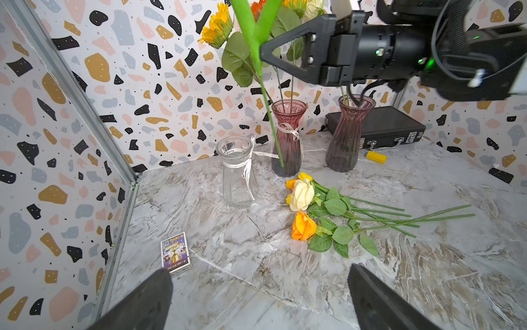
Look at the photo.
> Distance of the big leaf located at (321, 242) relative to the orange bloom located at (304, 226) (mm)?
55 millimeters or so.
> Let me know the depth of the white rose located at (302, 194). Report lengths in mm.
About 478 millimeters from the camera.
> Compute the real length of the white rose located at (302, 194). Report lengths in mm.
I'd guess 86 millimeters.
